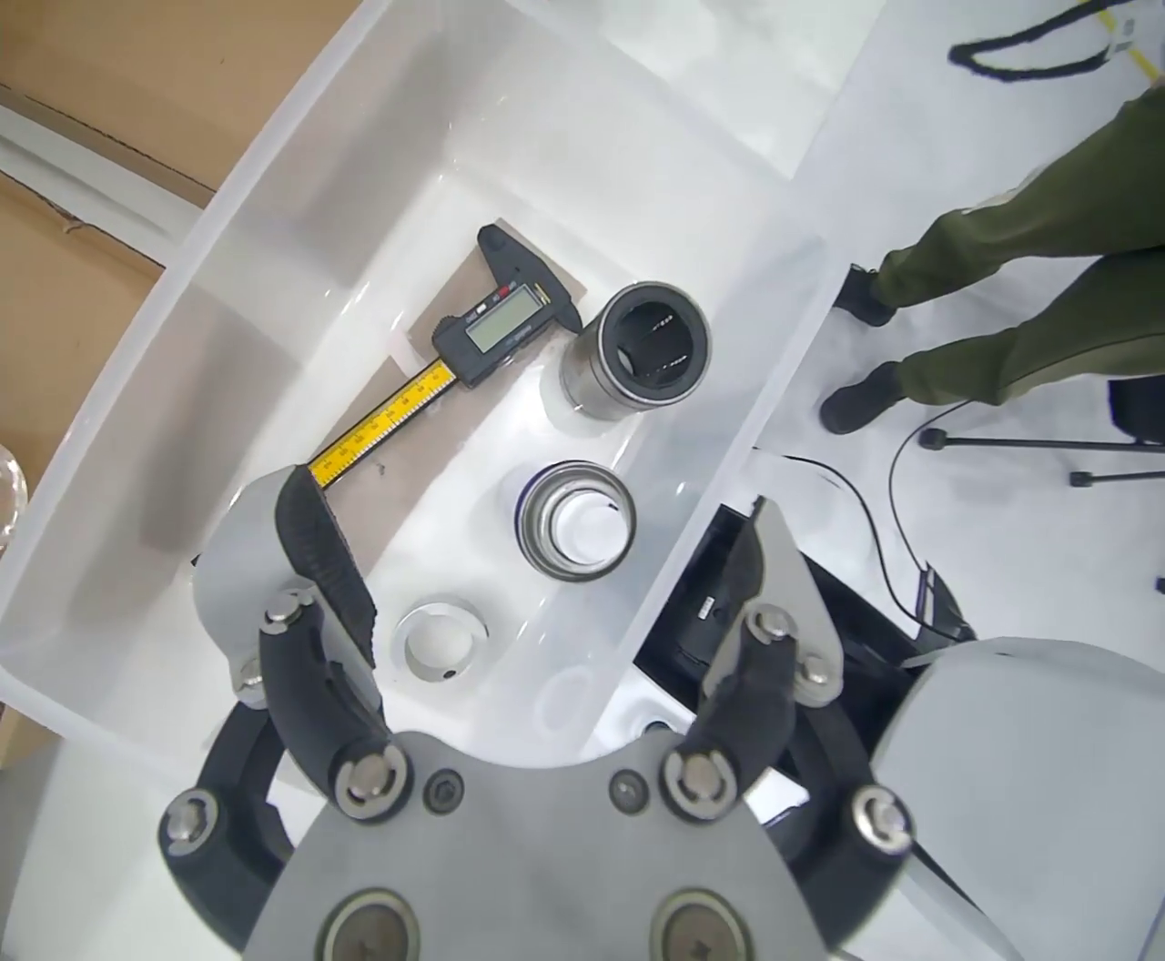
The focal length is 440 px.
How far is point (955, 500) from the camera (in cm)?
113.5
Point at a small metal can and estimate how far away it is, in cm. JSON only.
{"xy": [644, 351], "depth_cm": 20.7}
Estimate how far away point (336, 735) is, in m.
0.07
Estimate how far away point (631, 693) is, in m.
0.66
